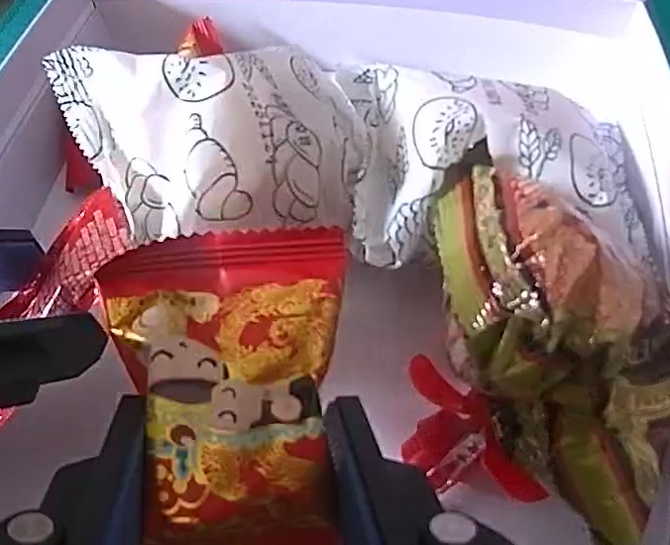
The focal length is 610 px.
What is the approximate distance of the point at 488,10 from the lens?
0.200 meters

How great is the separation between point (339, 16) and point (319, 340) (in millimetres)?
146

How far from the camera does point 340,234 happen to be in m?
0.126

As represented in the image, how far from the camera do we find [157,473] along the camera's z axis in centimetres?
9.9

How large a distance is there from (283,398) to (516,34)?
0.543 feet

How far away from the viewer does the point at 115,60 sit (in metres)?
0.157

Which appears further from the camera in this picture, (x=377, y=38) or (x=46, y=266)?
(x=377, y=38)

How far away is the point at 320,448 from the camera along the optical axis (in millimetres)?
103

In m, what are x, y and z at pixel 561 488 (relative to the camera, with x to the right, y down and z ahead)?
(0.048, 0.044, 0.114)

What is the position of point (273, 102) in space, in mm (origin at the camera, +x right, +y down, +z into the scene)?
(-16, -45, 158)

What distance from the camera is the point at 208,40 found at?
0.698 ft

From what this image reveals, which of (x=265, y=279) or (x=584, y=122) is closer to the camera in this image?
(x=265, y=279)

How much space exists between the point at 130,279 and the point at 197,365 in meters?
0.023

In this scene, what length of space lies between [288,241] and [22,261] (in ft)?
0.250

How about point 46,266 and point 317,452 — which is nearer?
point 317,452

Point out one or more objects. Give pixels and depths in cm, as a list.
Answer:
- red-and-gold cartoon packet [232, 411]: 10.7 cm
- white printed bag [232, 154]: 14.5 cm
- green-and-brown wrapped snack [551, 342]: 10.5 cm

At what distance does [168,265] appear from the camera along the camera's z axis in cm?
12.1

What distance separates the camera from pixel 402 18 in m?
0.210
